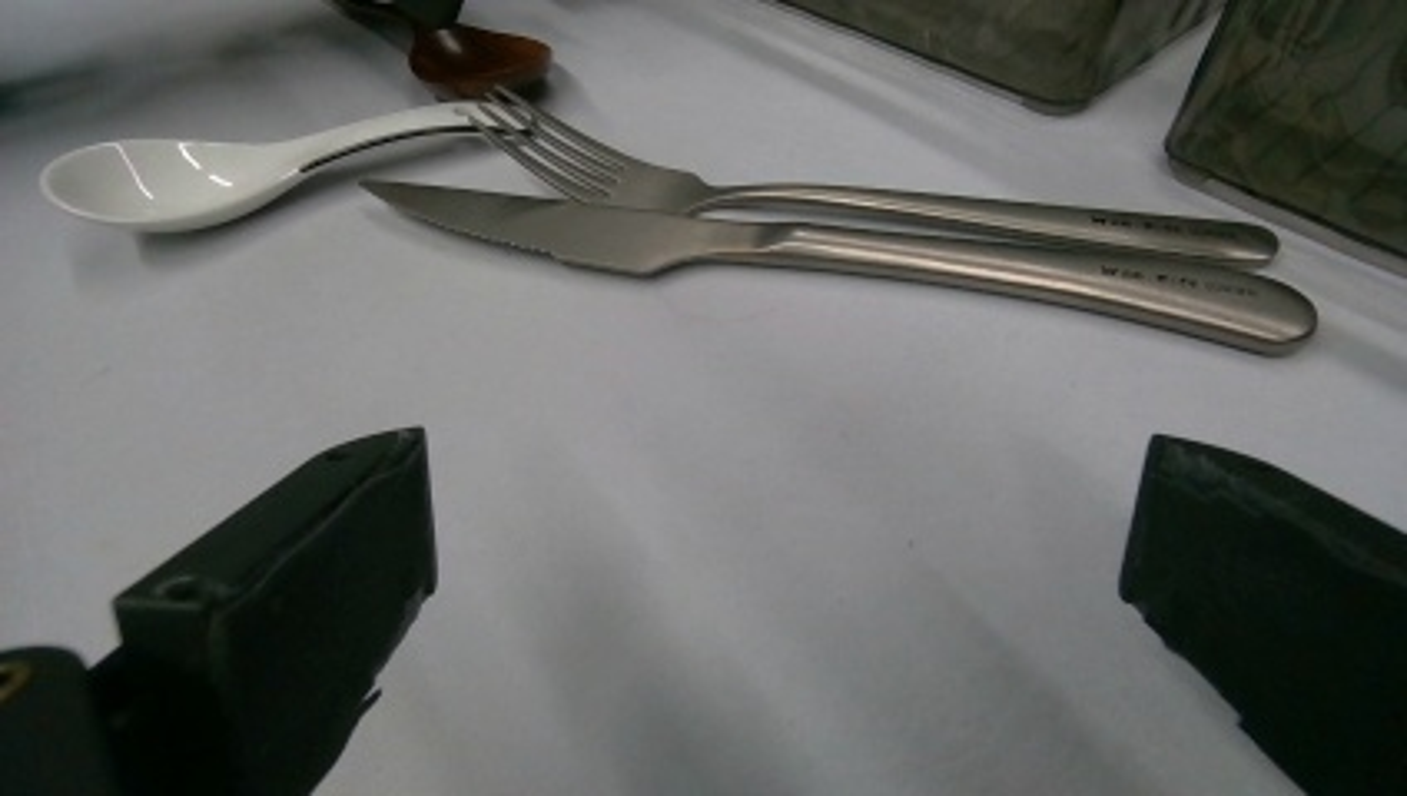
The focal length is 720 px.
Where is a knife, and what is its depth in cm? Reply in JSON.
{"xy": [1232, 306], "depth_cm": 14.2}
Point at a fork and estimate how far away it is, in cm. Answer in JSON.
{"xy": [589, 170], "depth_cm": 20.1}
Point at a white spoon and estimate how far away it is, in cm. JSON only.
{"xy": [147, 187], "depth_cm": 20.8}
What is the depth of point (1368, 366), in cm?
13.4
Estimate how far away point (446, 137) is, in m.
0.23
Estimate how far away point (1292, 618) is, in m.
0.06
